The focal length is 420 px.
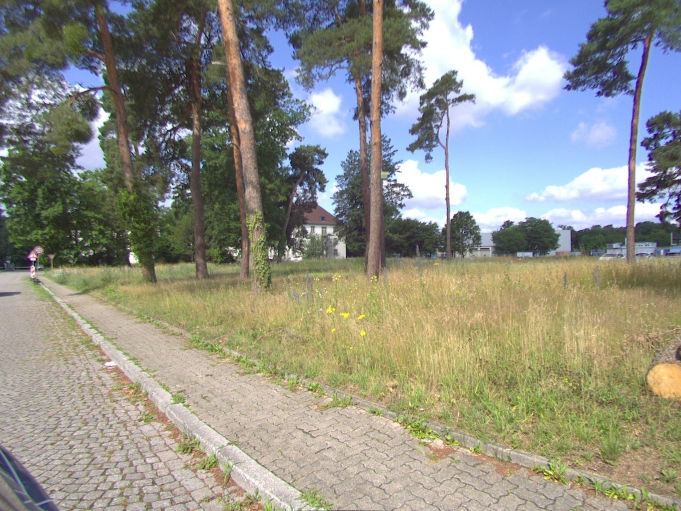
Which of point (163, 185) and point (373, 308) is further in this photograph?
point (163, 185)

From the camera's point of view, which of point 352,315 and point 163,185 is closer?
point 352,315

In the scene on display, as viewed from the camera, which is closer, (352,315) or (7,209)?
(352,315)

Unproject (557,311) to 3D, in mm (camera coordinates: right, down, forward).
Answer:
(3018, 763, 5877)

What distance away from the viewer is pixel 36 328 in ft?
32.9

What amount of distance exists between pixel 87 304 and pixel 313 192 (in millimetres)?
52318

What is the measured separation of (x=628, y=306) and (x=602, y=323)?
1590mm

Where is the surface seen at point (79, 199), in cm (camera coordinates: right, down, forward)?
(-3694, -777, 6065)

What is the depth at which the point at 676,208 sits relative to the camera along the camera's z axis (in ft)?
119

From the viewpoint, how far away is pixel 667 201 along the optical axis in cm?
3486

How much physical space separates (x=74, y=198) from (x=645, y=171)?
67.9m

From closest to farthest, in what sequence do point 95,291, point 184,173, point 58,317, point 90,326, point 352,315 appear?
point 352,315, point 90,326, point 58,317, point 95,291, point 184,173

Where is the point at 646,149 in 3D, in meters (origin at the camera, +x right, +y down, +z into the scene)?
(26.03, -8.77, 35.72)

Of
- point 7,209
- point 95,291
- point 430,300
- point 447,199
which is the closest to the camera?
point 430,300

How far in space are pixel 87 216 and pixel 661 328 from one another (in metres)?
68.7

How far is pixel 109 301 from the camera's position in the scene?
15.6 m

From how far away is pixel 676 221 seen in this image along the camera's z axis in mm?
36325

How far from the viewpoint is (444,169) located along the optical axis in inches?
1948

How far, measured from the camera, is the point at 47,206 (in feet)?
188

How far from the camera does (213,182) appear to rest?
62.5m

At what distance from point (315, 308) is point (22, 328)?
7.40 meters

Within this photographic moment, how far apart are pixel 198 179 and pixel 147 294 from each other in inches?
538

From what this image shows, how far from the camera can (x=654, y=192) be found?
35.7 m
